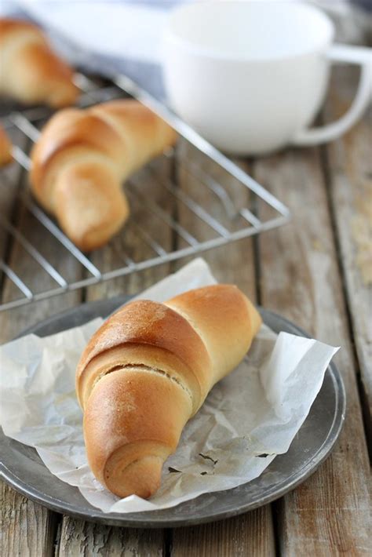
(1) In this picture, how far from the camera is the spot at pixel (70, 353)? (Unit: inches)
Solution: 29
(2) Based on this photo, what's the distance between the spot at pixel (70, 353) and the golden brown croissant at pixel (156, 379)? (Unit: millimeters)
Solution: 102
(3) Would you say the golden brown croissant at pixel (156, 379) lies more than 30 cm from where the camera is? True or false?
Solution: true
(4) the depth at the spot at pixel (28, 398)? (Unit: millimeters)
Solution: 711
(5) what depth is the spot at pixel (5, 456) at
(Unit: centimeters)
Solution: 66
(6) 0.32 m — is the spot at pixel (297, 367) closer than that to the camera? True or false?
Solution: false
